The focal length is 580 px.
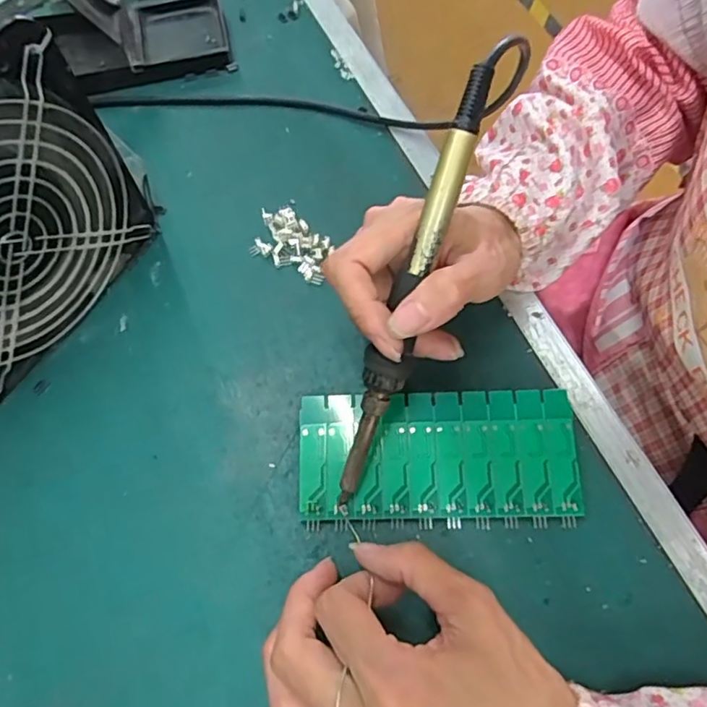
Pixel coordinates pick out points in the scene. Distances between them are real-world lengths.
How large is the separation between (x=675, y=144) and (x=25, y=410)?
40.7cm

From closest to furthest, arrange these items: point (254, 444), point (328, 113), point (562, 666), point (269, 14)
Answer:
point (562, 666)
point (254, 444)
point (328, 113)
point (269, 14)

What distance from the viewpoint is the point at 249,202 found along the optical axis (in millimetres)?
382

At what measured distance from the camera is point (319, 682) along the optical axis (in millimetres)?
215

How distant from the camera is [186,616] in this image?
27.5 centimetres

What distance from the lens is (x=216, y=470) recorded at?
0.305 m

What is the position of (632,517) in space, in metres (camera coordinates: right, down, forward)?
(0.137, 0.081, 0.285)

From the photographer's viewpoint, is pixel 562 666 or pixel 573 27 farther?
pixel 573 27

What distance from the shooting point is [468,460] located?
292mm

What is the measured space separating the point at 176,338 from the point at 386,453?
5.54 inches

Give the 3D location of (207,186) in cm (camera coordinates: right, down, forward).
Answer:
(-9.8, -11.2, 38.8)

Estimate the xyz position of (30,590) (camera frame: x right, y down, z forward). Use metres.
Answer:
(-0.158, 0.116, 0.284)

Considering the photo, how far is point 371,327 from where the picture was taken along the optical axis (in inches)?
9.69

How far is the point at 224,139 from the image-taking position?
1.316 feet

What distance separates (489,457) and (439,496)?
0.032m

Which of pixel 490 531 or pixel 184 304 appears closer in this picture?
pixel 490 531

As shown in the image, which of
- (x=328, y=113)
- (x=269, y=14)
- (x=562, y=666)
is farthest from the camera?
(x=269, y=14)

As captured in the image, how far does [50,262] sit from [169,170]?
0.122 meters

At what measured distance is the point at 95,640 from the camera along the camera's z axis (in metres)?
0.273

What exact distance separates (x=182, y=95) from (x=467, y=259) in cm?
27.7

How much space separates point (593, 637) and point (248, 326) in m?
0.236

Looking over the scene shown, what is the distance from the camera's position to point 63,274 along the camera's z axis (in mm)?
313

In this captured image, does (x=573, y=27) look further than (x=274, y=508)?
Yes
